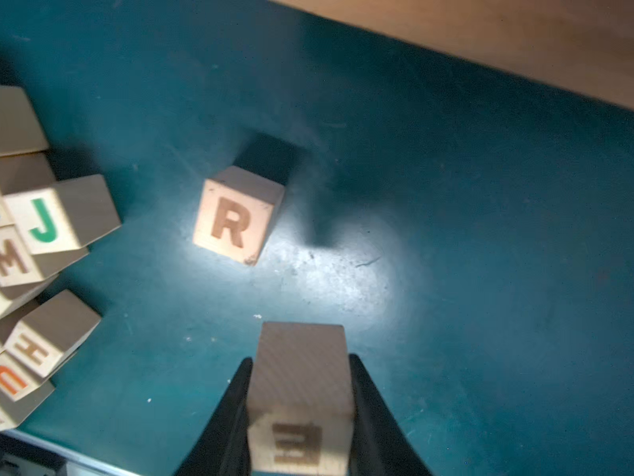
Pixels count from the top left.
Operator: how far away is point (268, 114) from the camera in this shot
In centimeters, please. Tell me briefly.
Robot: Looking through the camera, point (268, 114) is about 12.3 cm away.
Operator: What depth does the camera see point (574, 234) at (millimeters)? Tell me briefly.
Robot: The estimated depth of point (574, 234) from the camera is 138 mm.
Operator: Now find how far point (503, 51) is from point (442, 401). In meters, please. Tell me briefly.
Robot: Straight-line distance, point (442, 401) to point (503, 51): 0.178 m.
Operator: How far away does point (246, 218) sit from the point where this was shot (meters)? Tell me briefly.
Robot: The camera sees point (246, 218) at a depth of 0.109 m.
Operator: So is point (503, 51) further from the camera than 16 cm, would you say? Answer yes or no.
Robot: no
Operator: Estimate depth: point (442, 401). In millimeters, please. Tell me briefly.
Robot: Along the camera's viewing axis, point (442, 401) is 180 mm out.
